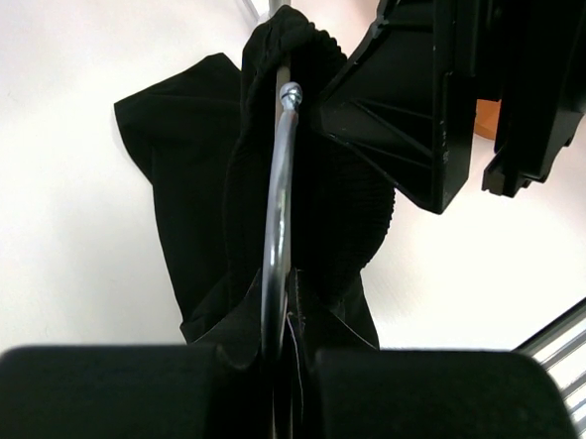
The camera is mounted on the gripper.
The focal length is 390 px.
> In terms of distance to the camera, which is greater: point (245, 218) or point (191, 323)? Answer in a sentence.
Point (191, 323) is the more distant one.
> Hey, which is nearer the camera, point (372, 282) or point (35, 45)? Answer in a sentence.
I'd say point (372, 282).
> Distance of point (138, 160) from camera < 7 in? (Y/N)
N.
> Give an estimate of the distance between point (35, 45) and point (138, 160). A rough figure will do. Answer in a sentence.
It's about 8 in.
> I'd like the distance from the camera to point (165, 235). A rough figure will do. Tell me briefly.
Estimated at 15 in.
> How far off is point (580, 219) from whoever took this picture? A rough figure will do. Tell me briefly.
17 in.
